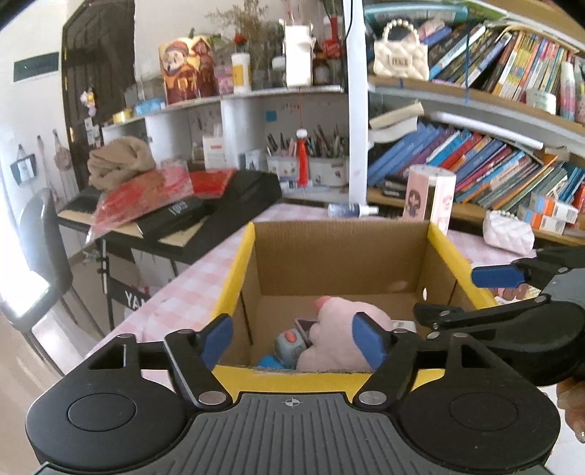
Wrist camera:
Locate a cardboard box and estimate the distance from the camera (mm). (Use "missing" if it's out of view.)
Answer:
<340, 252>, 353 millimeters
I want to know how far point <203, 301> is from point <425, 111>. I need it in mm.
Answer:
663 millimeters.
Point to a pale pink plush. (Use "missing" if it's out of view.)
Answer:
<344, 329>
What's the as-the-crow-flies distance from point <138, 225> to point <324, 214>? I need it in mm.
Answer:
438 millimeters.
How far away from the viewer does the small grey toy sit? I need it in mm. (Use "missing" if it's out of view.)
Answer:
272 millimeters.
